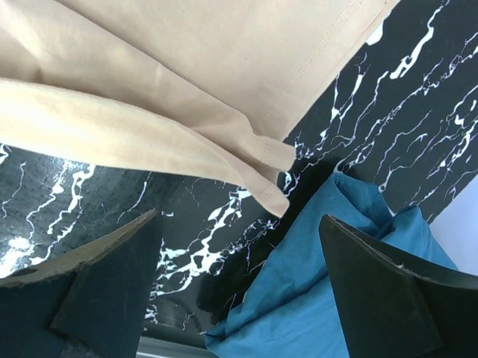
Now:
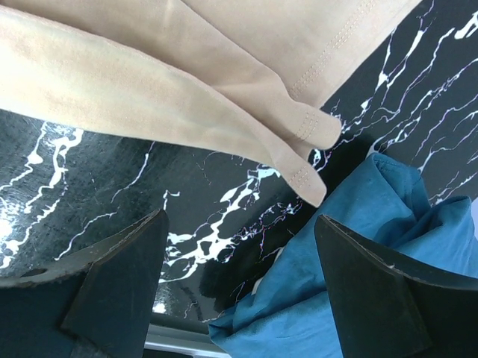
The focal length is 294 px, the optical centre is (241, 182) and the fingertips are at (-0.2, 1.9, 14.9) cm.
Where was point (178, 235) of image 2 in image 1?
[174, 250]
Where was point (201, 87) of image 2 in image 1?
[182, 129]
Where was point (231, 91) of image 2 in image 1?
[207, 130]
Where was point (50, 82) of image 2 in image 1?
[72, 132]
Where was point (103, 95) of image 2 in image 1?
[111, 138]
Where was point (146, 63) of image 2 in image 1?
[141, 115]
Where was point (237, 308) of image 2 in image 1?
[229, 315]
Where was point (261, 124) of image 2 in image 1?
[231, 154]
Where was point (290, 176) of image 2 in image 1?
[257, 194]
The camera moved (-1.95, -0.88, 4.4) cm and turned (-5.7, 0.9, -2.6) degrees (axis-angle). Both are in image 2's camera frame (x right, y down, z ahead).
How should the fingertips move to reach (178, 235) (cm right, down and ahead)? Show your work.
Match in image 1: (174, 250)
Lens distortion: small
Without the rotation = (174, 250) rotated by (5.7, -0.9, 2.6) degrees = (168, 217)
Disparity in y = 217 - 235 = -18 px
Pixels from centre = 217 - 182 = 35 px
Depth = (focal length * move down - pixels from centre * move ahead) / disparity = (294 * (-0.88) - 35 * 4.4) / (-18) = (-258.72 - 154) / (-18) = -412.72 / (-18) = 22.9 cm
Right of the camera = (x - centre x) * depth / focal length = (178 - 241) * 22.9 / 294 = -4.9 cm
Down from the camera = (y - centre y) * depth / focal length = (235 - 182) * 22.9 / 294 = 4.1 cm
Offset = (right, down, depth) - fingertips = (-4.9, 4.1, 22.9) - (-0.2, 1.9, 14.9) = (-4.7, 2.2, 8.0) cm
Would closing now pinch that exact spot? no
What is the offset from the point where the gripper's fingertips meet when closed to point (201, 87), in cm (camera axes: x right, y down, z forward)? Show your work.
Match in image 1: (182, 129)
Lens distortion: small
Without the rotation = (182, 129) rotated by (5.7, -0.9, 2.6) degrees = (179, 95)
Disparity in x = 179 - 201 = -22 px
Pixels from centre = 179 - 241 = -62 px
Depth = (focal length * move right - pixels from centre * move ahead) / disparity = (294 * (-1.95) - (-62) * 4.4) / (-22) = (-573.3 - (-272.8)) / (-22) = -300.5 / (-22) = 13.7 cm
Right of the camera = (x - centre x) * depth / focal length = (201 - 241) * 13.7 / 294 = -1.9 cm
Down from the camera = (y - centre y) * depth / focal length = (87 - 182) * 13.7 / 294 = -4.4 cm
Offset = (right, down, depth) - fingertips = (-1.9, -4.4, 13.7) - (-0.2, 1.9, 14.9) = (-1.7, -6.3, -1.2) cm
Would closing now pinch that exact spot? no
